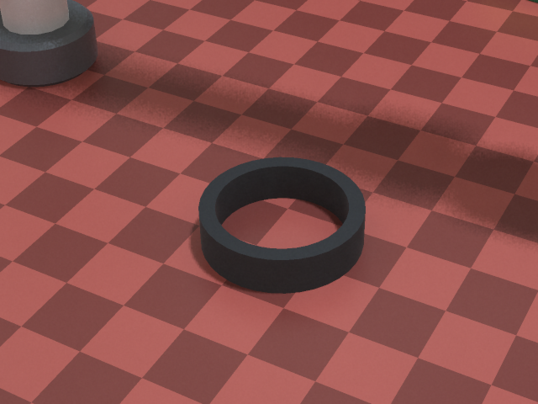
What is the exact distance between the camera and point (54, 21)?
0.718 meters

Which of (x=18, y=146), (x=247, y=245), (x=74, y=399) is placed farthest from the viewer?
(x=18, y=146)

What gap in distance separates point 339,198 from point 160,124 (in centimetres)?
15.5

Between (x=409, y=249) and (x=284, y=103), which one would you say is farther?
(x=284, y=103)

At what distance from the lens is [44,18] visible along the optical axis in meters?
0.712

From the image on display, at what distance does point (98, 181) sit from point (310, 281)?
0.543ft

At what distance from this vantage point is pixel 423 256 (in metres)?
0.574

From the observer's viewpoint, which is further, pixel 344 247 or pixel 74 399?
pixel 344 247

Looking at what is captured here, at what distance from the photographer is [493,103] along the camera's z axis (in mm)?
701

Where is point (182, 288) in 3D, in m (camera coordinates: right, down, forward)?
(-0.047, 0.047, 0.556)

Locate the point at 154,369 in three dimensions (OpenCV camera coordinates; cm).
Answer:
(-5.8, 8.4, 50.9)

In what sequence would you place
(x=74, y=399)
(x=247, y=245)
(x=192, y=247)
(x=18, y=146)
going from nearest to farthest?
(x=74, y=399) < (x=247, y=245) < (x=192, y=247) < (x=18, y=146)

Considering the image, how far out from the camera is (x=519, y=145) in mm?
660

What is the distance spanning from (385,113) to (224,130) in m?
0.111

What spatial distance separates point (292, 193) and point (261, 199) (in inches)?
0.74

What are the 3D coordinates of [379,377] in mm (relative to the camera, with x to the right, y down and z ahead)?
(55, 87, 502)

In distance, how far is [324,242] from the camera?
548mm

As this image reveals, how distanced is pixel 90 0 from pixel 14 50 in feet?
0.478

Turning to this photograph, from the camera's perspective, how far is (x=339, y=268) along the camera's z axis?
556 mm

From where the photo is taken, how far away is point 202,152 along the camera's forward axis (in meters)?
0.659

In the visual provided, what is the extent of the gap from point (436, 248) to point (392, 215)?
0.038 metres

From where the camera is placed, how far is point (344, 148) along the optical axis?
660mm
